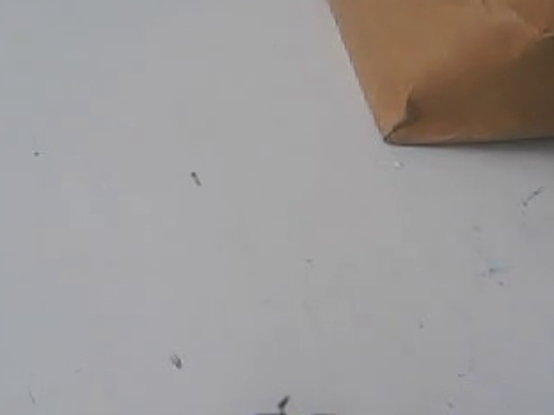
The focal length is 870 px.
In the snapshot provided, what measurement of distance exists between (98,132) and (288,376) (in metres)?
0.122

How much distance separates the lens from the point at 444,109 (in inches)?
12.26

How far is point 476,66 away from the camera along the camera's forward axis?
293 millimetres

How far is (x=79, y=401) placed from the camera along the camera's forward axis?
246mm

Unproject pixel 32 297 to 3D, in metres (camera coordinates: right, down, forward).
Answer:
(-0.075, 0.028, 0.269)

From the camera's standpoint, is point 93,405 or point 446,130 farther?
point 446,130

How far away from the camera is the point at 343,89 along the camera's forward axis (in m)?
0.357

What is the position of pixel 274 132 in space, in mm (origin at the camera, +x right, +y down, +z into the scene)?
(-1, -29, 333)

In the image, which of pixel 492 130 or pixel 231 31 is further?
pixel 231 31

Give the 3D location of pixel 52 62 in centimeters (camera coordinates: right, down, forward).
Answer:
(-8.8, -5.6, 34.7)

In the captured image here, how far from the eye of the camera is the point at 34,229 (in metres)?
0.288

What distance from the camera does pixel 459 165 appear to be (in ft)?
1.093

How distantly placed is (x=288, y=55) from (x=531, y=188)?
0.114 metres

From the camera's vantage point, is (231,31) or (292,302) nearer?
(292,302)

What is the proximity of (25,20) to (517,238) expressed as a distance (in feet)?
0.702

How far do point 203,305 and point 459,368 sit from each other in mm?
82

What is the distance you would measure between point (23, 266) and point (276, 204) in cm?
8.8

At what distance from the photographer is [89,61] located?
1.148 ft

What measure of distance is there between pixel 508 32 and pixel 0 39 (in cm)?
19.7

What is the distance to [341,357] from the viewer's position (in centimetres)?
26.5

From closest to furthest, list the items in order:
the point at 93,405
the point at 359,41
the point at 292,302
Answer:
the point at 93,405, the point at 292,302, the point at 359,41

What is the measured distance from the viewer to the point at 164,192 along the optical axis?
1.002 ft

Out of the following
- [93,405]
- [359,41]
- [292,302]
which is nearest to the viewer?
[93,405]
